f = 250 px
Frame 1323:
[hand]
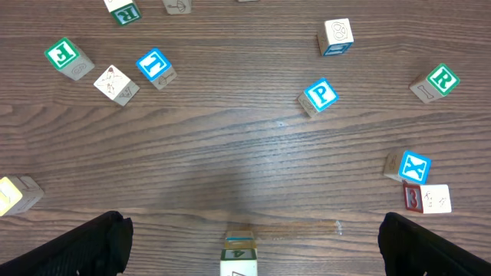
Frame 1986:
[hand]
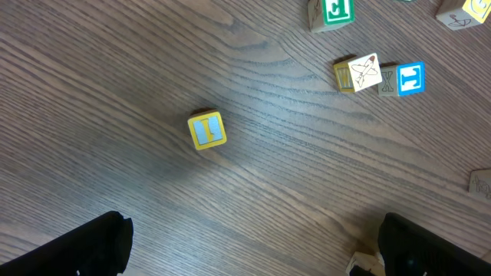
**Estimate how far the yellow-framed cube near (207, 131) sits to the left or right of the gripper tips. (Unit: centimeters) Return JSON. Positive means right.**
{"right_cm": -3.5}

